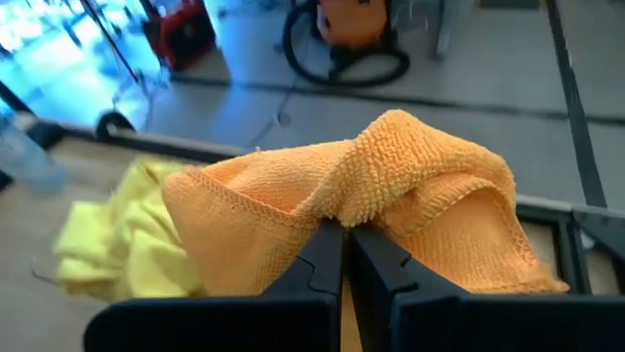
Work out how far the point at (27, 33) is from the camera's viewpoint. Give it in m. 2.661 m.
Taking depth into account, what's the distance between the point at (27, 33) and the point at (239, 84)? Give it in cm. 204.7 cm.
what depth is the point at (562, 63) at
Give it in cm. 194.3 cm.
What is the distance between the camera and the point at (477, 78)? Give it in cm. 194.1 cm.
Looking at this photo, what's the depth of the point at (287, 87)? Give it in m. 2.112 m.
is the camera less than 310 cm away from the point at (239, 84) Yep.
